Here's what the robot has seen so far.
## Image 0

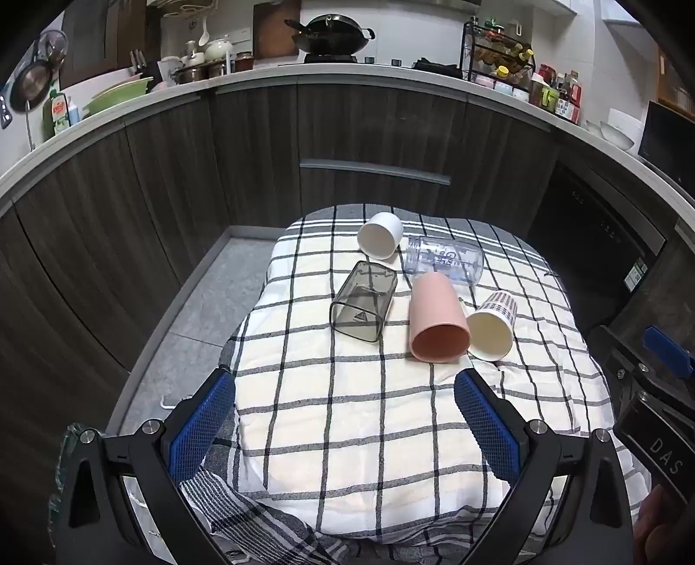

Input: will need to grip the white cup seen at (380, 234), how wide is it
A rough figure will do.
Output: Around 7 cm.
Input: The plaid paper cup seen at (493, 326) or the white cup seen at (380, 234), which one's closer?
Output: The plaid paper cup.
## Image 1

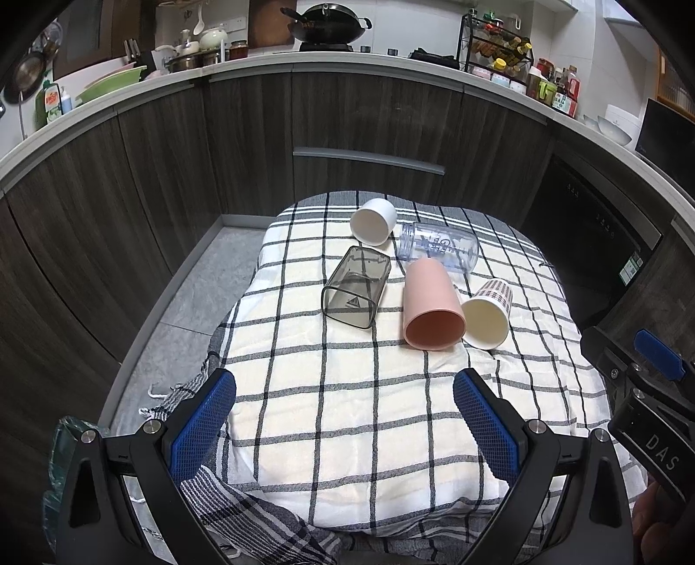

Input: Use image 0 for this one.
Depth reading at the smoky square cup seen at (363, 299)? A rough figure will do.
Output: Around 31 cm.
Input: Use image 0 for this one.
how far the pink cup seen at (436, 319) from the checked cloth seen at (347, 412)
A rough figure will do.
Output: Around 14 cm.
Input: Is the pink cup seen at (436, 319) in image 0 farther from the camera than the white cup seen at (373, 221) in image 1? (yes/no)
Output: No.
